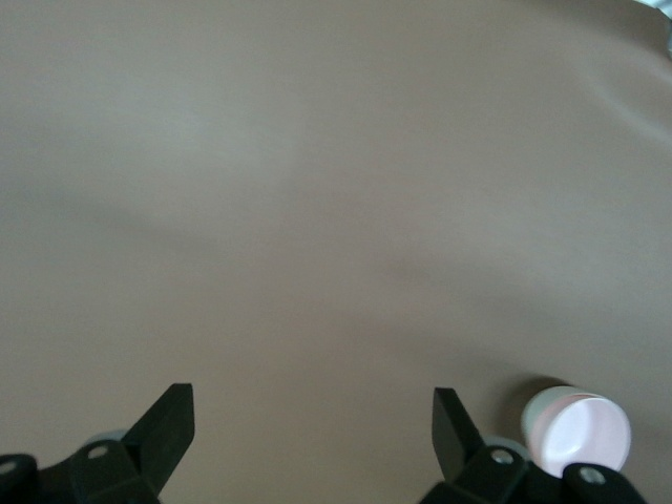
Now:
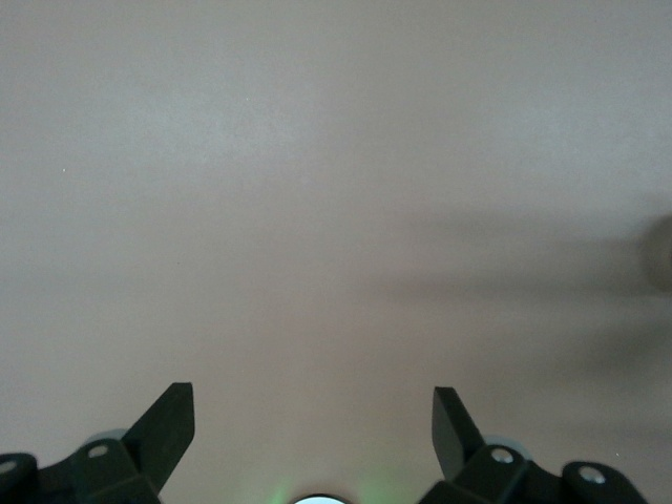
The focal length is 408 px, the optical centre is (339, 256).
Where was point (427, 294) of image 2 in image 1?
[260, 378]
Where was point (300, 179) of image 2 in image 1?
[154, 213]
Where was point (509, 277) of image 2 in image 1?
[353, 386]
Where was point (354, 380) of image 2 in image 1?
hidden
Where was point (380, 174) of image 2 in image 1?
[241, 235]
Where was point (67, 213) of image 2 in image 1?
out of view
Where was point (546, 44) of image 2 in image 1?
[449, 155]
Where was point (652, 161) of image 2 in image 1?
[528, 307]
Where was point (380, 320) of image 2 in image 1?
[201, 391]
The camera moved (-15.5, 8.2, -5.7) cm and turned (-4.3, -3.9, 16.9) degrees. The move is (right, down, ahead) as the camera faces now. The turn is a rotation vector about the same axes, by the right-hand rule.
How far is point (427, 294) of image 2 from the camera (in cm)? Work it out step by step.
In image 1: (260, 378)
Lens distortion: small
Without the rotation = (260, 378) rotated by (4.3, 3.9, -16.9) degrees = (323, 358)
Shift in x = 323 - 427 = -104 px
Pixels from centre = 323 - 339 = -16 px
Depth = (focal length * move right - pixels from centre * move ahead) / shift = (408 * (-15.5) - (-16) * (-5.7)) / (-104) = (-6324 - 91.2) / (-104) = -6415.2 / (-104) = 61.7 cm
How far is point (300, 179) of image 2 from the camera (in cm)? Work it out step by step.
In image 1: (154, 213)
Lens distortion: small
Without the rotation = (154, 213) rotated by (4.3, 3.9, -16.9) degrees = (176, 235)
Shift in x = 176 - 300 = -124 px
Pixels from centre = 176 - 339 = -163 px
Depth = (focal length * move right - pixels from centre * move ahead) / shift = (408 * (-15.5) - (-163) * (-5.7)) / (-124) = (-6324 - 929.1) / (-124) = -7253.1 / (-124) = 58.5 cm
